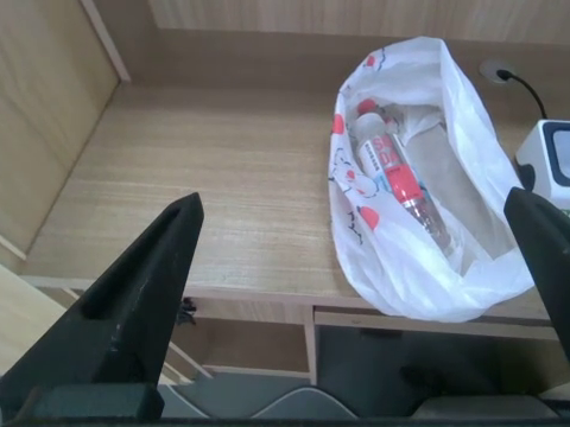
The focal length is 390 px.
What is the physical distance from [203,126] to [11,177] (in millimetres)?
220

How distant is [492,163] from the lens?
0.402 metres

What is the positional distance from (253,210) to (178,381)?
2.178 ft

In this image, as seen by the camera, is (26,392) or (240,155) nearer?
(26,392)

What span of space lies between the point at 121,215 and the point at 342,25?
443mm

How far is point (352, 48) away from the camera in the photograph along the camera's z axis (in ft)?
2.042

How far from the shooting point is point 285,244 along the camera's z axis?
0.428 metres

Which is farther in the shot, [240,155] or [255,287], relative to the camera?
[240,155]

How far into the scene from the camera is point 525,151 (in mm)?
448

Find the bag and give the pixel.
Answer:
(482, 256)

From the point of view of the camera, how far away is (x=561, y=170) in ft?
1.308

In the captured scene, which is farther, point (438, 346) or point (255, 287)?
point (438, 346)

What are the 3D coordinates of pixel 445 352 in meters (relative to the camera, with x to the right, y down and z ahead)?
(0.411, 0.358, 0.972)

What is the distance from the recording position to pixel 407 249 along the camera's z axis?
1.081 ft

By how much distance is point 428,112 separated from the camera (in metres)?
0.514

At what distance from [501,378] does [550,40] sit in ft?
2.509

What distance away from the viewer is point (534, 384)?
78.0cm

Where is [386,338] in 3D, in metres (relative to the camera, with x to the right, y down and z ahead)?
(0.266, 0.331, 1.013)
